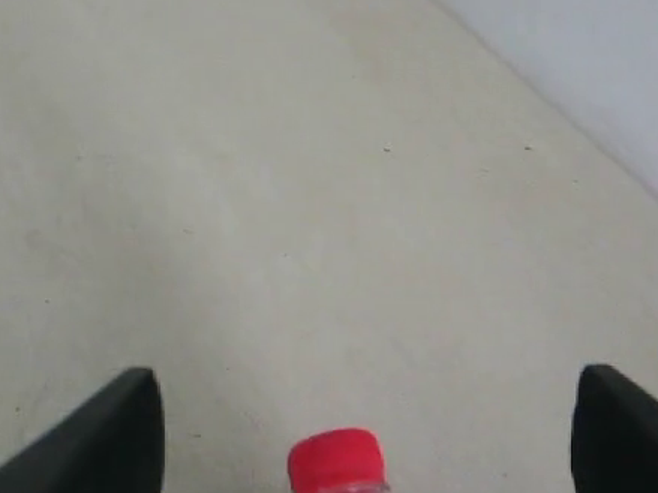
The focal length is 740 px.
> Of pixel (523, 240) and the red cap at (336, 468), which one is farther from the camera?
Pixel (523, 240).
